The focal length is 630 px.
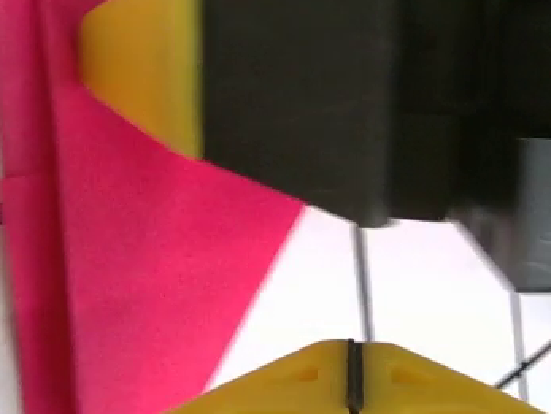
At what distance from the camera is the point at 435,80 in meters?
0.107

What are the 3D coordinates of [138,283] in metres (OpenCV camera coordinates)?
(-0.029, 0.016, 0.144)

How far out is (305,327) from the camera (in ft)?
0.588

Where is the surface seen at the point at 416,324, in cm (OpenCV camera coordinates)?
(4.9, 4.0, 21.6)

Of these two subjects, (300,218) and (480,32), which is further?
(300,218)

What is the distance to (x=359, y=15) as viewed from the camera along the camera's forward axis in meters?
0.100

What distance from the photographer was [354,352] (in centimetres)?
8.6

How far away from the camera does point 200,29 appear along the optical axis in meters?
0.104

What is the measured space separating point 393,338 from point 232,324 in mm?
68

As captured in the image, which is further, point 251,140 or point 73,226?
point 73,226

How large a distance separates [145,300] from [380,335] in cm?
8.7

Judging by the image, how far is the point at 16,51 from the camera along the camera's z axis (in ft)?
0.409

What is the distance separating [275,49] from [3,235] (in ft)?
0.207

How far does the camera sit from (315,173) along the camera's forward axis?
10.8 centimetres

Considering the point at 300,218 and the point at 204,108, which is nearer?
the point at 204,108

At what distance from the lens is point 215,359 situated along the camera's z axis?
0.520 ft

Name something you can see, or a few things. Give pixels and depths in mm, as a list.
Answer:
- paper (159, 237): 147 mm

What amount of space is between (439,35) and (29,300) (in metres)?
0.092
